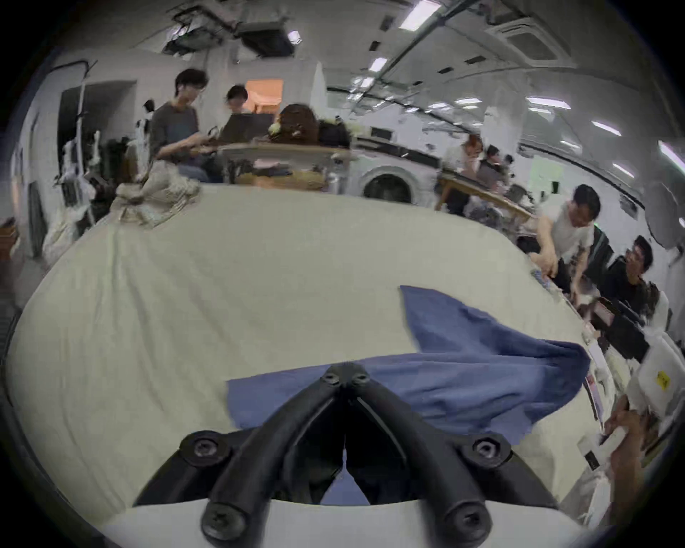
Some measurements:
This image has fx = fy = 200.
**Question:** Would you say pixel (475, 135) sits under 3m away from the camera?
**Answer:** yes

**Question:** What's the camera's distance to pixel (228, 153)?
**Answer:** 1.102m

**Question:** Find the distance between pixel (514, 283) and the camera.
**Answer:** 0.499m

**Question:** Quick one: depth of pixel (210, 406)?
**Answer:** 0.162m

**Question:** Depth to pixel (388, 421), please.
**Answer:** 0.062m

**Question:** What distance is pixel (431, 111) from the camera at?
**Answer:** 5.381m

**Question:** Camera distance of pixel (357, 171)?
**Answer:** 1.119m

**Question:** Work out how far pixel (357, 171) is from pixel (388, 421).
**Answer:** 1.259m

